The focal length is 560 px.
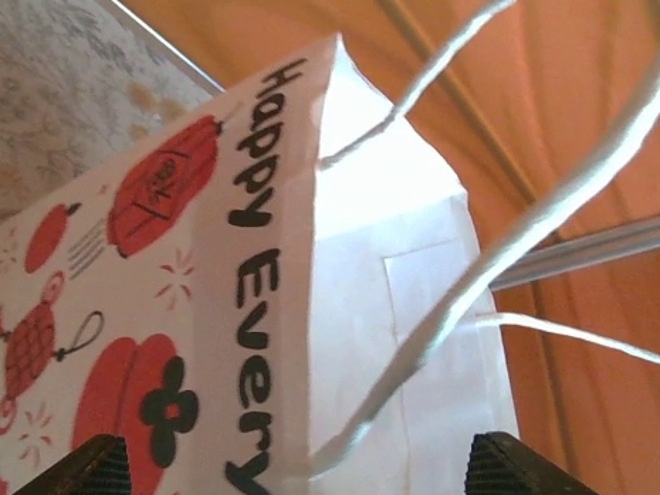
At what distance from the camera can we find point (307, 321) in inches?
4.98

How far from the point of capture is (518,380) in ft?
2.914

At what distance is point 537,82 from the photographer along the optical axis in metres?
0.638

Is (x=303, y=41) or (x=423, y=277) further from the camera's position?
(x=303, y=41)

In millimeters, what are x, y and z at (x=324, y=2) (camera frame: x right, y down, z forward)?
(-6, -237, 543)

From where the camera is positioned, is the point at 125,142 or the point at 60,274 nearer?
the point at 60,274

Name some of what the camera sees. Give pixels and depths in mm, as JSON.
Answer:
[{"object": "paper bag", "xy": [119, 355], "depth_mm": 172}]

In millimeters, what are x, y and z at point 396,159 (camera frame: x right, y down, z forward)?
(27, -36, 233)

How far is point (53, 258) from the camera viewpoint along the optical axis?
222mm

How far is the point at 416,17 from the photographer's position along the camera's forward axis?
1.845 feet

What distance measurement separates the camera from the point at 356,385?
0.257m

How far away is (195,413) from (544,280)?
885 mm

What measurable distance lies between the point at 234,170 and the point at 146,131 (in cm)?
34.6

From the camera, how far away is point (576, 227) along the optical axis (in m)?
0.880

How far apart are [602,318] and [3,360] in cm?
84.7

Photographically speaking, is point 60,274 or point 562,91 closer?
point 60,274

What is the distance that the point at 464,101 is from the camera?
66.1 cm

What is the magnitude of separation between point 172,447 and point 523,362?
840 millimetres
